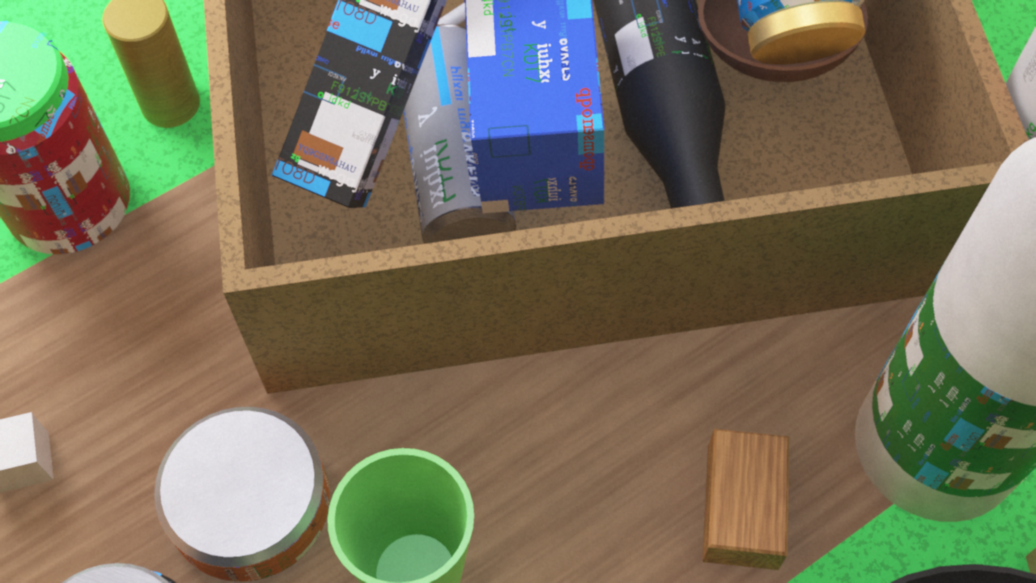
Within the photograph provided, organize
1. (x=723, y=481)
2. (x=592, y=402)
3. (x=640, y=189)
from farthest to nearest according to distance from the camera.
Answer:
(x=640, y=189) > (x=592, y=402) > (x=723, y=481)

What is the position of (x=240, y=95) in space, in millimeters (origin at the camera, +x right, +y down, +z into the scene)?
(-149, -106, 714)

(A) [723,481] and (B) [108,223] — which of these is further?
(B) [108,223]

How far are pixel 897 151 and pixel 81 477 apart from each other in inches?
19.79

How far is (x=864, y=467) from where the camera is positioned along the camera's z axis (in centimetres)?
70.4

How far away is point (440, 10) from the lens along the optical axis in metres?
0.70

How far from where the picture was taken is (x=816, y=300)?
2.412 feet

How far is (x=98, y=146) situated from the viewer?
72.2 cm

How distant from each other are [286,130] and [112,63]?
126 mm

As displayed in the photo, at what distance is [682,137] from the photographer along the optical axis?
0.74 m

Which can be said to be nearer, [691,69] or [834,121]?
[691,69]

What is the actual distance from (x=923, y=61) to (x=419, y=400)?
0.34m

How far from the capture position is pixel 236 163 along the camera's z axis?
2.147 ft

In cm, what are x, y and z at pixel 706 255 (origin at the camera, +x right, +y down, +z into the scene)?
(9.5, -1.8, 66.7)

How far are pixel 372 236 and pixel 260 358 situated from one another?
0.384ft

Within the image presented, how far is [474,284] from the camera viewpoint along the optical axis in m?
0.65

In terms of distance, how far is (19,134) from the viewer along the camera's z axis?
0.67 meters
